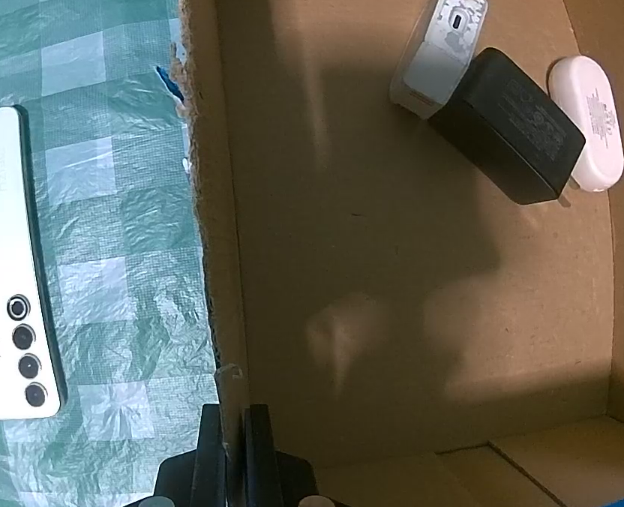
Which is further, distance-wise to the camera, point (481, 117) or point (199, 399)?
point (199, 399)

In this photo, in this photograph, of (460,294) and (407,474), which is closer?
(407,474)

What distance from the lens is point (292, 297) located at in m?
0.206

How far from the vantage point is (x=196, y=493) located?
0.078 m

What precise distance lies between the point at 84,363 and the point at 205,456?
13.4 cm

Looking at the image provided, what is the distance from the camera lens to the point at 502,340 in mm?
221

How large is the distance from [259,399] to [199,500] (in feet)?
0.417

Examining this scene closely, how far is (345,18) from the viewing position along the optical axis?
8.35 inches

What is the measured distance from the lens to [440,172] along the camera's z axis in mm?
217

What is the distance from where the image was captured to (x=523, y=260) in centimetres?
22.3

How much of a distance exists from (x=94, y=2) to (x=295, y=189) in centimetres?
14.6

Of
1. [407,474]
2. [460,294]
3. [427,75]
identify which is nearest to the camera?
[427,75]

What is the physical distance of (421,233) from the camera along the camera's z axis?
21.5 centimetres

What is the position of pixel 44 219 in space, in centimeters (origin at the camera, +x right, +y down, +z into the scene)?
(-12.6, -1.9, 19.2)

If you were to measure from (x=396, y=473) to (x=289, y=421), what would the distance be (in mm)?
58

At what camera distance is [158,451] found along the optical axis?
0.647 ft

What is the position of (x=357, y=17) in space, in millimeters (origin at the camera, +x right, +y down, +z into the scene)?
(27, -120, 213)

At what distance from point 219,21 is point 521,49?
166mm

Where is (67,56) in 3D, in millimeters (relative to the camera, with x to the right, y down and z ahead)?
(-118, -104, 194)

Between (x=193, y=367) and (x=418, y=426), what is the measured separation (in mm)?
114

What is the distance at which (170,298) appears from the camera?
200mm

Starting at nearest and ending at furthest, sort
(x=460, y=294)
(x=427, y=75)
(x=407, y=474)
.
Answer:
(x=427, y=75)
(x=407, y=474)
(x=460, y=294)
